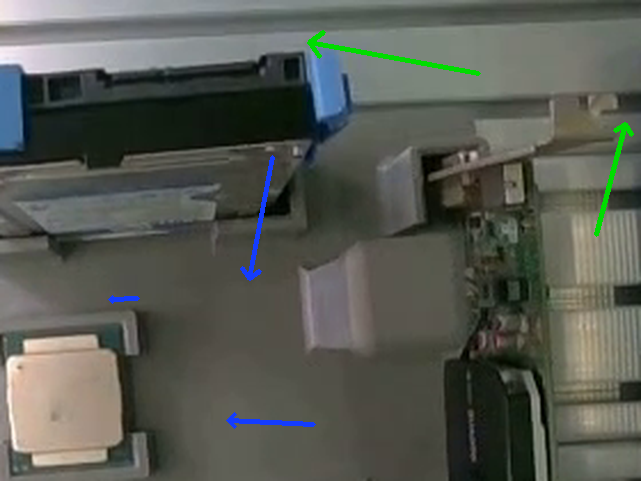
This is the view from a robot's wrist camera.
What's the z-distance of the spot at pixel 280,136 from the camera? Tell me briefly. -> 21.7 centimetres from the camera.
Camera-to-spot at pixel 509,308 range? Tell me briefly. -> Estimated at 31.5 centimetres.
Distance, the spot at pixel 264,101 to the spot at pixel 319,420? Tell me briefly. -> I'd say 17.7 centimetres.
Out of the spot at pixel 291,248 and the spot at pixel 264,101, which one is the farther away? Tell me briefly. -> The farther one is the spot at pixel 291,248.
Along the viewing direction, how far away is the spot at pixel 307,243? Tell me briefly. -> That's 36.7 centimetres.
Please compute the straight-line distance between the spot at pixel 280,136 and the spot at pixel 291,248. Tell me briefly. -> Just about 15.2 centimetres.
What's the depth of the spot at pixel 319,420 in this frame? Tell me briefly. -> Close to 36.0 centimetres.
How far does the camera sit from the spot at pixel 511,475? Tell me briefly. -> I'd estimate 29.5 centimetres.
